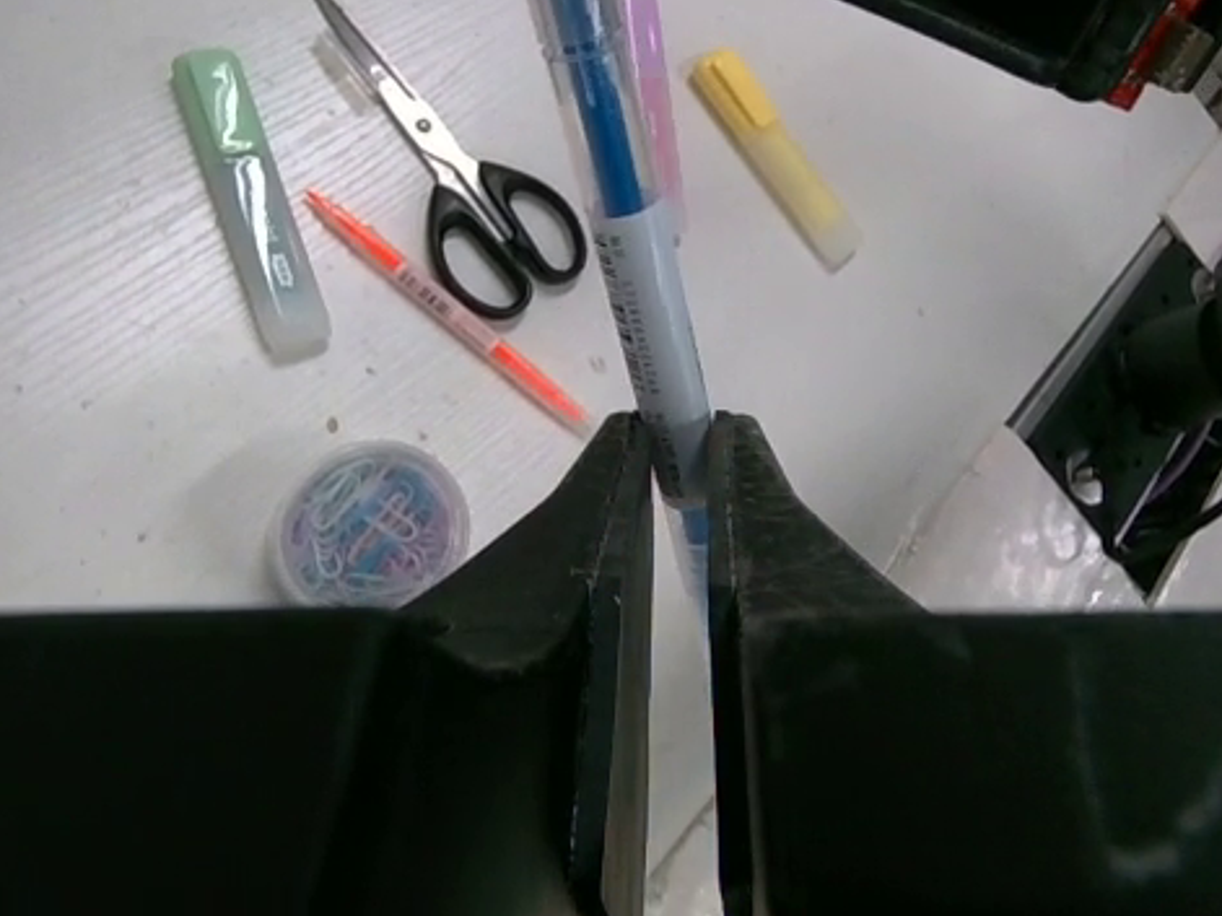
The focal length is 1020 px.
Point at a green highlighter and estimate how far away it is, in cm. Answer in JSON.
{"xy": [208, 79], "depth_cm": 37.3}
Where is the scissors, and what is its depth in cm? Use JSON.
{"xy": [473, 190], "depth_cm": 41.7}
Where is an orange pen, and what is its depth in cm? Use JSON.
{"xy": [380, 255], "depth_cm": 39.2}
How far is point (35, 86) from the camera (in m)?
0.35
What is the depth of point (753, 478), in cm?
11.2
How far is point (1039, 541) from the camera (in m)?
0.51
